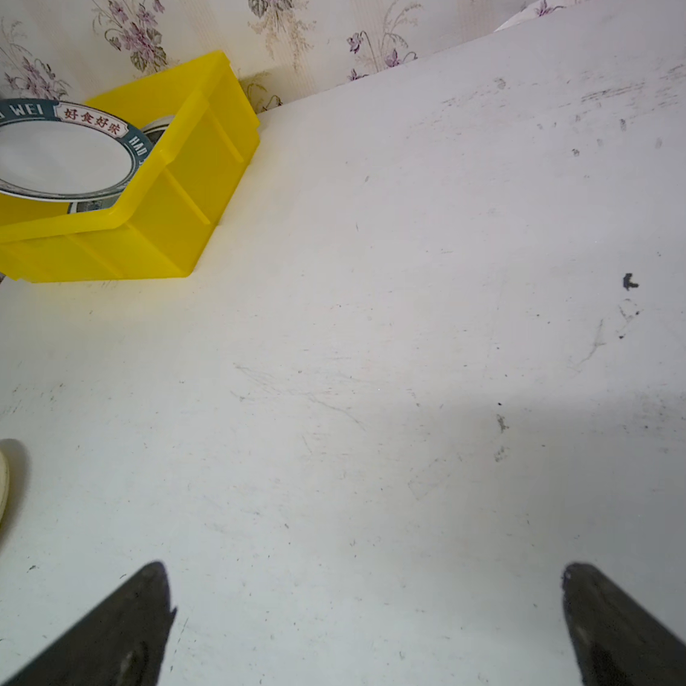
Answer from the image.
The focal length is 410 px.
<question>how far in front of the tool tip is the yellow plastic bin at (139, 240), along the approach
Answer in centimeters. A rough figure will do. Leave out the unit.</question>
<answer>33</answer>
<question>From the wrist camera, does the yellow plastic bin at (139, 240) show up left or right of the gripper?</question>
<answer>left</answer>
